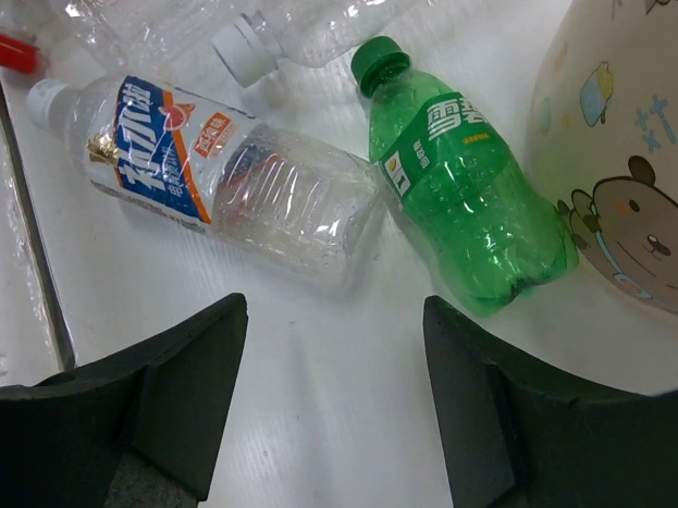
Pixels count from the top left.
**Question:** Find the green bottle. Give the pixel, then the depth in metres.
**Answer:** [469, 210], 0.190 metres

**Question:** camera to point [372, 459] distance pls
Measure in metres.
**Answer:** 0.241 metres.

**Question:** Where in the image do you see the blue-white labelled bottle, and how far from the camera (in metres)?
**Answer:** [209, 165], 0.197 metres

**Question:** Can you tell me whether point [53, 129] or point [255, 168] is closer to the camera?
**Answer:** Point [255, 168].

